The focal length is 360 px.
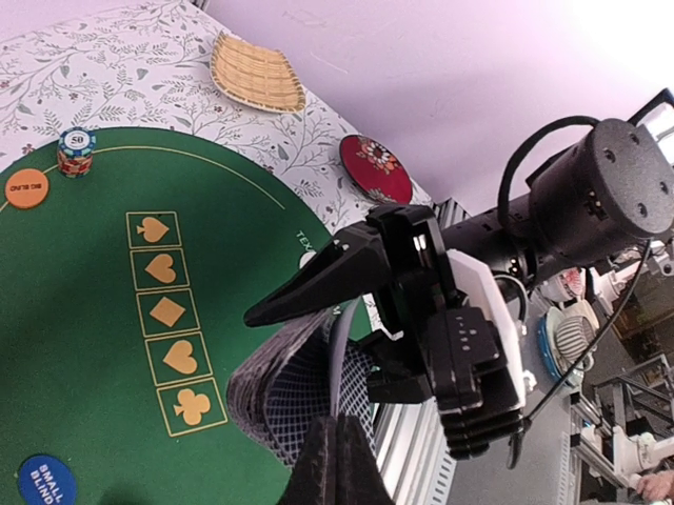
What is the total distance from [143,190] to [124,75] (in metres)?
0.218

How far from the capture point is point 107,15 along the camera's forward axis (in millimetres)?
452

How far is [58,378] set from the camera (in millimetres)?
220

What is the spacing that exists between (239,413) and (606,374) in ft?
14.299

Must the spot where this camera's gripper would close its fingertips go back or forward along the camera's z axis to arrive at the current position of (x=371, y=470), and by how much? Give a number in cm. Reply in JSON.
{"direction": "back", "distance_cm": 2.9}

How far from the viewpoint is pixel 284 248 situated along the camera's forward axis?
42.6 centimetres

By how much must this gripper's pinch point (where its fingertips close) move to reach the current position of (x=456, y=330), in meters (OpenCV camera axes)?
(0.040, -0.024, 0.019)

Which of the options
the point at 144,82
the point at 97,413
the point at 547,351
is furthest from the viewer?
the point at 547,351

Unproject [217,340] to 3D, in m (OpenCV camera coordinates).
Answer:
(-0.111, 0.088, 0.322)

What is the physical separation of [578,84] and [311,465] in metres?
0.714

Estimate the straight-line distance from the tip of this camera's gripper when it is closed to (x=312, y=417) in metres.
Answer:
0.048

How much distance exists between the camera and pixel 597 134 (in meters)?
0.120

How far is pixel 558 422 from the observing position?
587 millimetres

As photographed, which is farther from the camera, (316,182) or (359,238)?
(316,182)

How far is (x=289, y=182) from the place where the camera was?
1.608ft

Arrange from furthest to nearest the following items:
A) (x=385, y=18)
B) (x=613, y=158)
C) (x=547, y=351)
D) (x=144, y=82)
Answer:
(x=547, y=351), (x=385, y=18), (x=144, y=82), (x=613, y=158)

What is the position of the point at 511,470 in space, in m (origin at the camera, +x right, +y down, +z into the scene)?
(0.280, 0.353, 0.445)

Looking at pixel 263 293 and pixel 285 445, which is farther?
pixel 263 293

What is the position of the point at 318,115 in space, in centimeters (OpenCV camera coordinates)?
(-2.9, -24.4, 62.8)

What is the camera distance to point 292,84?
57.9 centimetres

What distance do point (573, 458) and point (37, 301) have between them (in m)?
0.932

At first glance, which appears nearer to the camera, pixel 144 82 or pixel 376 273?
pixel 376 273

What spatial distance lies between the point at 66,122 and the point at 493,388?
47.7 cm

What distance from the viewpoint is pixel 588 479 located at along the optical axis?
0.564 meters

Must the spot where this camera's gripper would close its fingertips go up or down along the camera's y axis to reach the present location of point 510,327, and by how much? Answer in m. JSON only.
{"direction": "up", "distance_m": 0.026}

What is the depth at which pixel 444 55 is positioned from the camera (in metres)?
0.576

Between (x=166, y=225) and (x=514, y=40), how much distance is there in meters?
0.622
